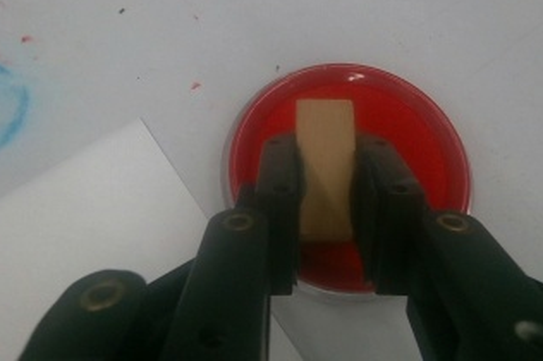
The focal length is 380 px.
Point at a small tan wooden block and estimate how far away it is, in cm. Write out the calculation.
Location: (325, 116)
Endpoints: (325, 100), (325, 241)
Span in the image = 241 - 100 = 141 px
Physical span: about 3.6 cm
Depth = focal length * physical span / span in the image = 380 * 3.6 / 141 = 9.7 cm
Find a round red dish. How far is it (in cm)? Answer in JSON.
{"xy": [399, 116], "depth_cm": 12.7}
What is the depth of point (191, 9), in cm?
15.8
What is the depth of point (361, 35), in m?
0.16
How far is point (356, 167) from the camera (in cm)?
9.2
